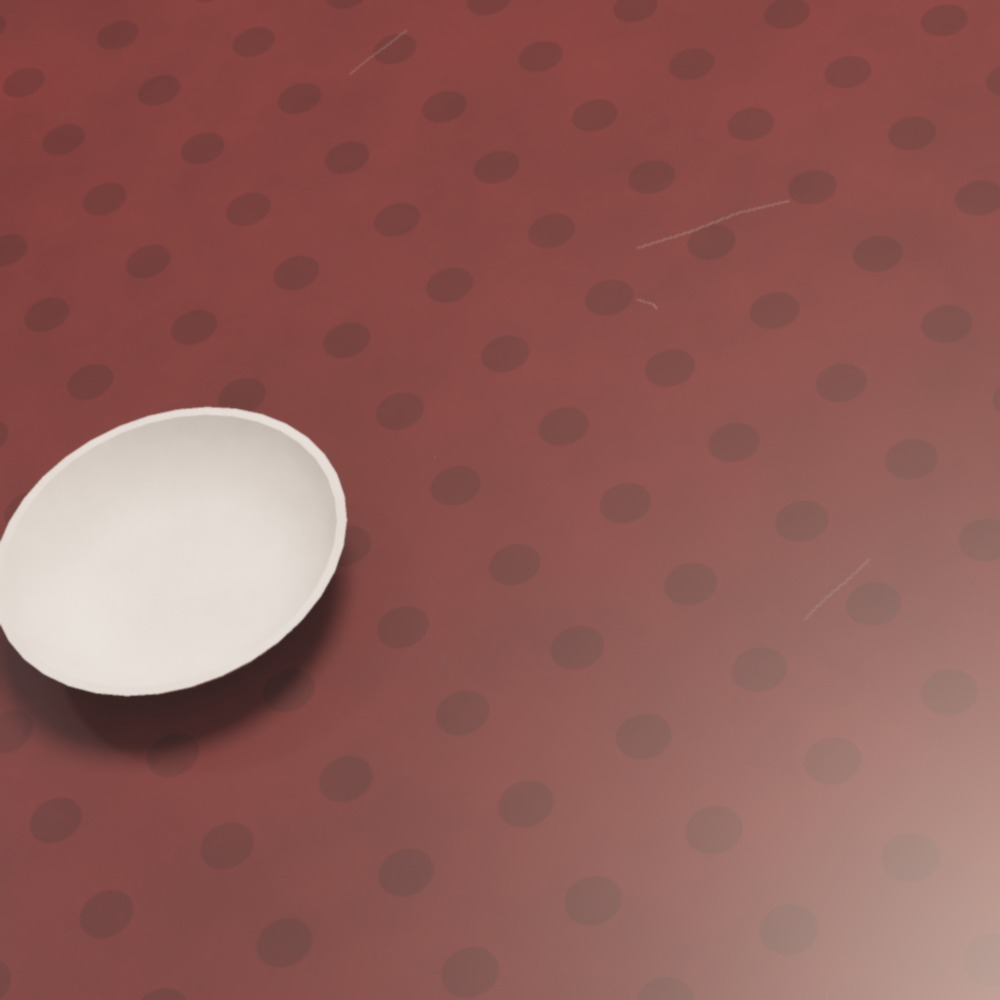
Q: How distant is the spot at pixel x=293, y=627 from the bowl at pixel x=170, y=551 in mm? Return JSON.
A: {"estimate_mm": 71}
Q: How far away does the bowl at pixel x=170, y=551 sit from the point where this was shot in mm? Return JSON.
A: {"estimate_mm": 937}
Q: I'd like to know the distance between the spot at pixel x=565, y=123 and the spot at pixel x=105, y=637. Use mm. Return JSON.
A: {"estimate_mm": 256}
